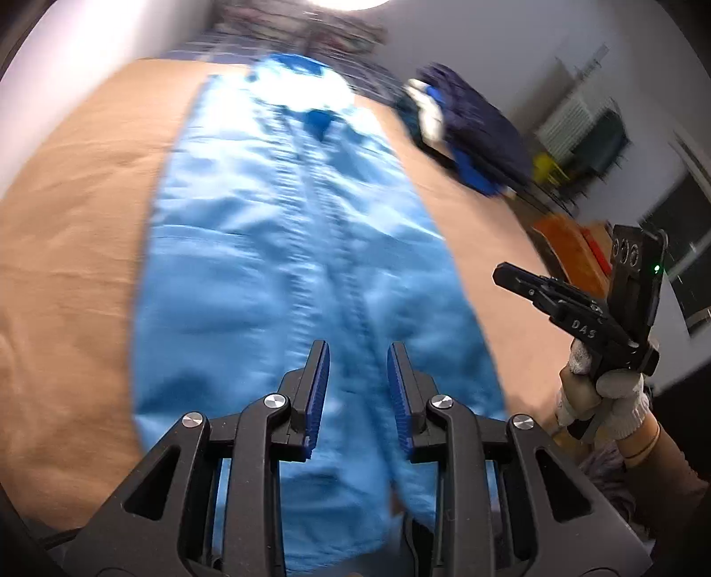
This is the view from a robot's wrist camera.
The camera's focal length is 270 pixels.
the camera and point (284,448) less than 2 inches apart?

No.

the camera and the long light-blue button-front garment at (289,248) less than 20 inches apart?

Yes.

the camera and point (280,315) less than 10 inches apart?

Yes.

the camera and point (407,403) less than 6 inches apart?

Yes.

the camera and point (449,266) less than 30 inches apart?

Yes.

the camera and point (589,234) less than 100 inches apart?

Yes.

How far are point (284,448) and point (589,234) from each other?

96.0 inches.

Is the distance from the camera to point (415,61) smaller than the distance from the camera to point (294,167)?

No.

